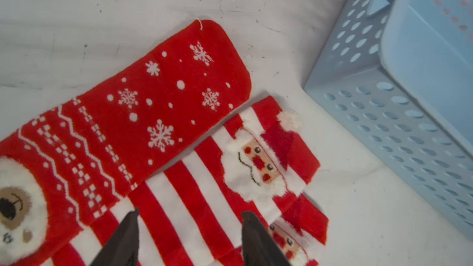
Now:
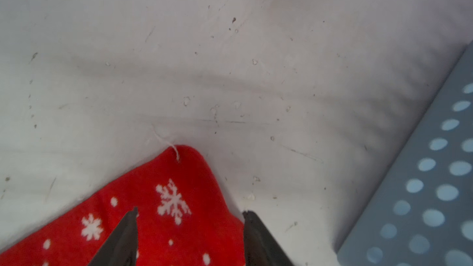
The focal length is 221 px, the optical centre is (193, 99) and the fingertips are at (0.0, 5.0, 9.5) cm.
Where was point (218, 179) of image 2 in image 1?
[231, 39]
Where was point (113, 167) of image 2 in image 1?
[158, 37]
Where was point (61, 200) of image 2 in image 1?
[125, 59]
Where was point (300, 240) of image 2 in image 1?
[282, 82]
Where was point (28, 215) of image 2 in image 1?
[103, 69]
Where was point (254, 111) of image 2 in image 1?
[244, 4]
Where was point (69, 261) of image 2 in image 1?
[142, 85]
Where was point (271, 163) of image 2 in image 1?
[258, 36]
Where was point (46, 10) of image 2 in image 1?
out of view
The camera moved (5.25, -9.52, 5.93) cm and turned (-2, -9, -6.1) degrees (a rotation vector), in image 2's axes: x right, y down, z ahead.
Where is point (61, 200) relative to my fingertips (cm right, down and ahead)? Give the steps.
In image 1: (125, 59)
Lens distortion: small
With the camera's turn undone = (125, 59) rotated by (2, 9, 6.1) degrees = (166, 47)
Shift in y = 47 - 200 = -153 px
Pixels from centre = 47 - 99 = -52 px
Depth = (focal length · move down - pixels from centre · move ahead) / shift = (221 · (-9.52) - (-52) · 5.93) / (-153) = (-2103.92 - (-308.36)) / (-153) = -1795.56 / (-153) = 11.7 cm
Right of the camera ≈ -7.0 cm
Down from the camera ≈ 5.0 cm
Offset = (right, down, depth) - fingertips = (-7.0, 5.0, 11.7) - (0.0, 5.0, 9.5) = (-7.0, 0.0, 2.2) cm
Is that point where the fingertips would close? no
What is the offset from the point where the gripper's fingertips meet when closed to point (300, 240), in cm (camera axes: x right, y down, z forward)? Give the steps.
In image 1: (282, 82)
Lens distortion: small
With the camera's turn undone = (282, 82) rotated by (2, 9, 6.1) degrees = (328, 85)
Shift in y = 85 - 240 = -155 px
Pixels from centre = 85 - 99 = -14 px
Depth = (focal length · move down - pixels from centre · move ahead) / shift = (221 · (-9.52) - (-14) · 5.93) / (-155) = (-2103.92 - (-83.02)) / (-155) = -2020.9 / (-155) = 13.0 cm
Right of the camera ≈ 6.3 cm
Down from the camera ≈ 7.8 cm
Offset = (right, down, depth) - fingertips = (6.3, 7.8, 13.0) - (0.0, 5.0, 9.5) = (6.3, 2.8, 3.5) cm
Is that point where the fingertips would close? no
